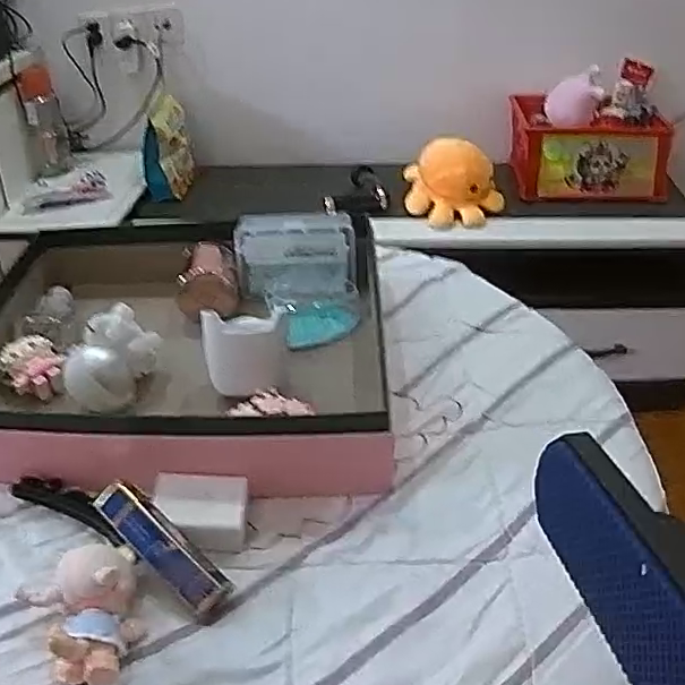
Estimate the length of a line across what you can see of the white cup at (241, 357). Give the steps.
Actual size ≈ 5.0 cm
Edges: (205, 357), (284, 357)
Size in the image = 284 - 205 = 79 px
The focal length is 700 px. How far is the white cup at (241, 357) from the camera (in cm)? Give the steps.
Depth = focal length * actual size / size in the image = 700 * 5.0 / 79 = 44.3 cm
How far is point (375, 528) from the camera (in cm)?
34.2
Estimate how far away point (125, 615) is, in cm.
30.3
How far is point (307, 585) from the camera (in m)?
0.315
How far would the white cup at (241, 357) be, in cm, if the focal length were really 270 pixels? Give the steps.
Depth = focal length * actual size / size in the image = 270 * 5.0 / 79 = 17.1 cm
